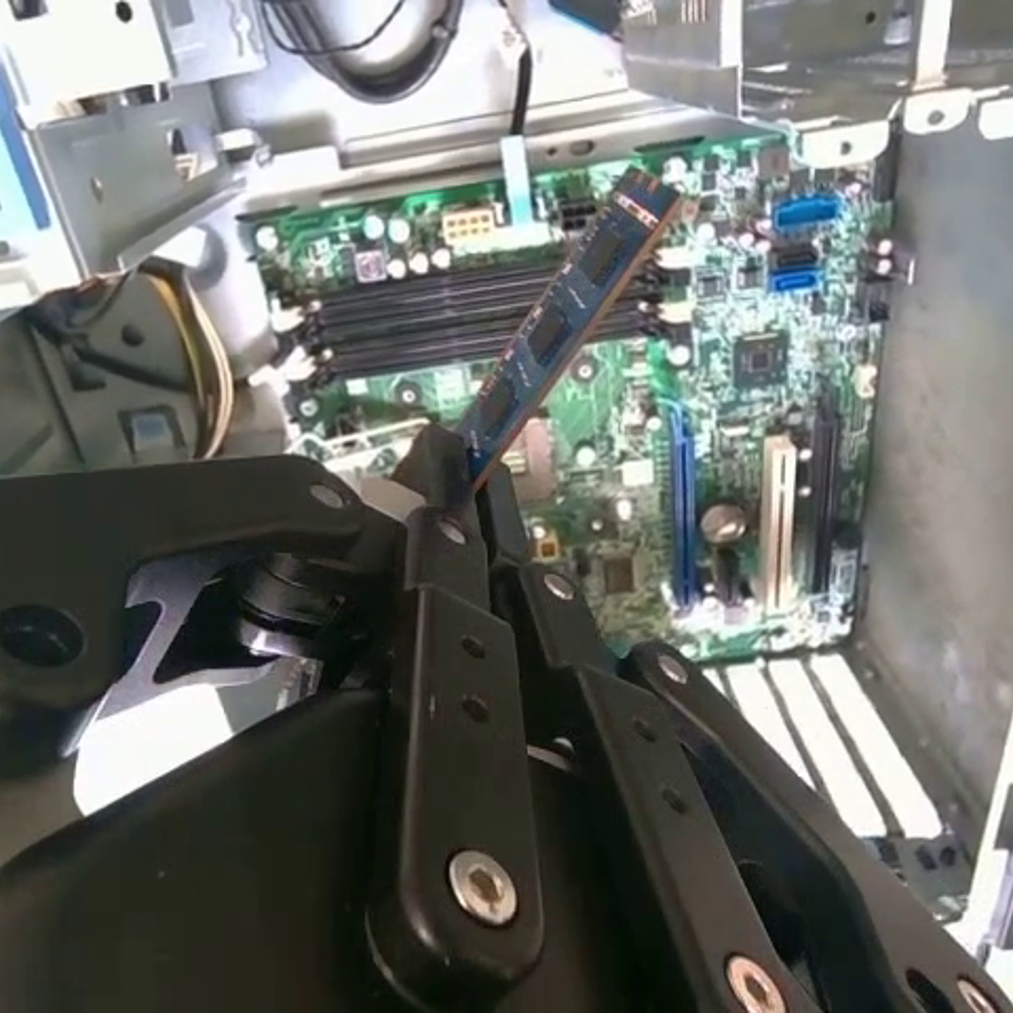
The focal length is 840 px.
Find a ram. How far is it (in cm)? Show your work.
Pixel: (566, 338)
Opposite edges: (469, 465), (657, 183)
Size in the image = sqrt((657 - 469)^2 + (465 - 183)^2) = 339 px
Actual size: about 5.4 cm
Distance from the camera = focal length * actual size / size in the image = 840 * 5.4 / 339 = 13.4 cm
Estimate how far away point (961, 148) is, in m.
0.269
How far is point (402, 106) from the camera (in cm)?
31.5
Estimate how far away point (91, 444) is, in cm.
38.4
